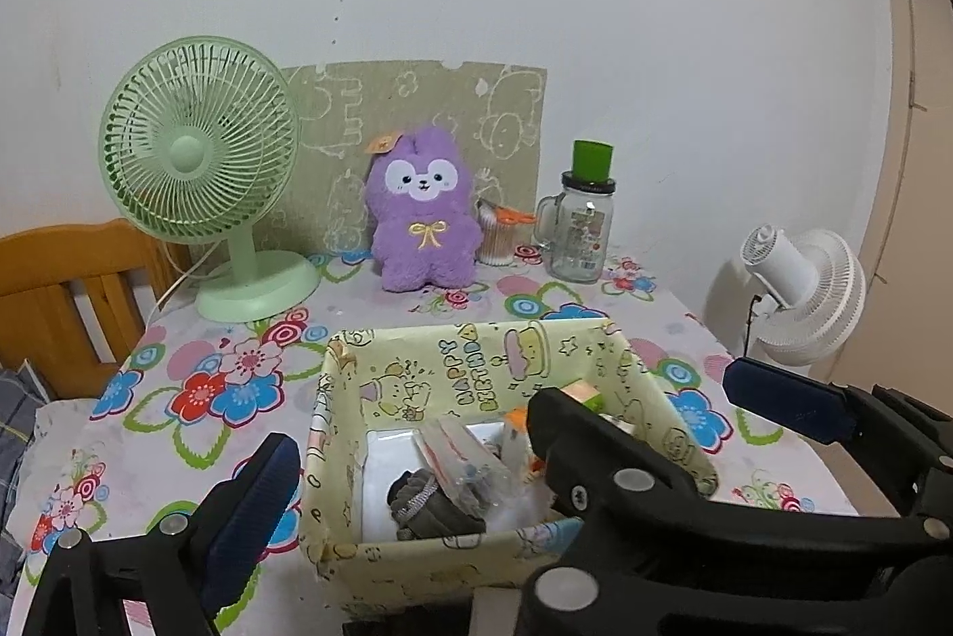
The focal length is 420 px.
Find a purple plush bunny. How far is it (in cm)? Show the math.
Location: (418, 187)
Opposite edges: (374, 215), (469, 204)
Size in the image = √((469 − 374)² + (215 − 204)²) = 96 px
True size ≈ 12.1 cm
Depth = focal length × true size / size in the image = 420 × 12.1 / 96 = 52.9 cm
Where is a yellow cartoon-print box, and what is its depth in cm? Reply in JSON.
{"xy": [381, 380], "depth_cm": 27.7}
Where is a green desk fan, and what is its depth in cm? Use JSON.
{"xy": [197, 150], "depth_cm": 30.0}
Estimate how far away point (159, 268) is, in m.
0.524
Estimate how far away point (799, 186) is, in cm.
67.7
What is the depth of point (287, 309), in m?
0.475
